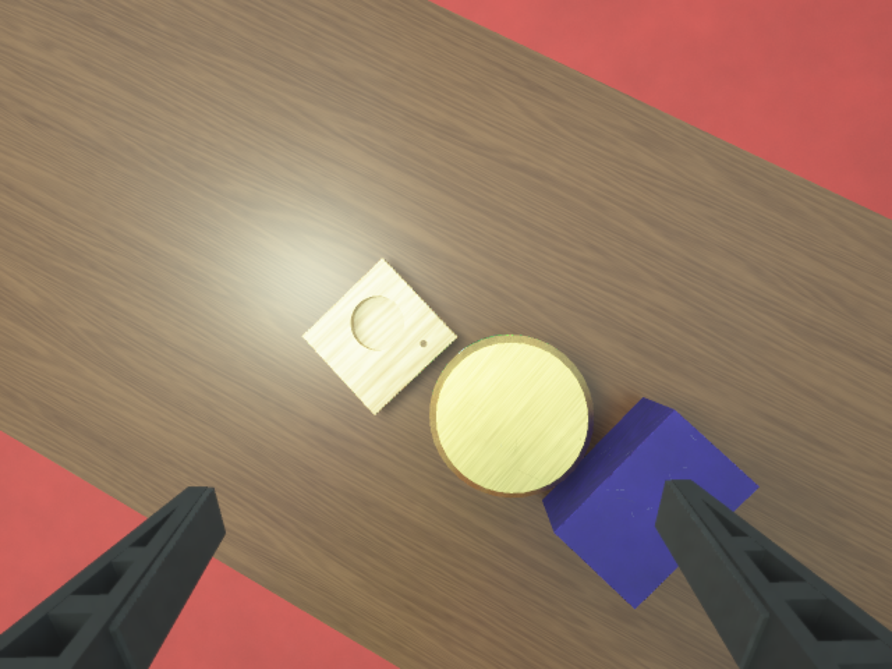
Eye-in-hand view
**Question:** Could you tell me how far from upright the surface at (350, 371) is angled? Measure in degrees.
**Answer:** Around 90 deg

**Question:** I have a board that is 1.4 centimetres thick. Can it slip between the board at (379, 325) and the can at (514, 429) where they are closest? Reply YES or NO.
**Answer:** NO

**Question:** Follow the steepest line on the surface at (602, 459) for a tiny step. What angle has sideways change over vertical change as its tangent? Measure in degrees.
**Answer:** Around 0 deg

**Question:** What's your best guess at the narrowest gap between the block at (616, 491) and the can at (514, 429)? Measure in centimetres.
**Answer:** Around 1.0 centimetres

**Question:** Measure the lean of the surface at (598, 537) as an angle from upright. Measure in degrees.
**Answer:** Around 90 deg

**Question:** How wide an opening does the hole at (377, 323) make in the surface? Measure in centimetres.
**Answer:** Around 3.2 centimetres

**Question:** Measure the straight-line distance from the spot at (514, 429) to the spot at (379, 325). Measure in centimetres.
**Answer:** Around 9.9 centimetres

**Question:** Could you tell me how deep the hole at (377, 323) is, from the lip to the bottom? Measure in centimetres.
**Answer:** Around 0.7 centimetres

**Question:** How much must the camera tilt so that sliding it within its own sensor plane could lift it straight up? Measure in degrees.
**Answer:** Around 86 deg

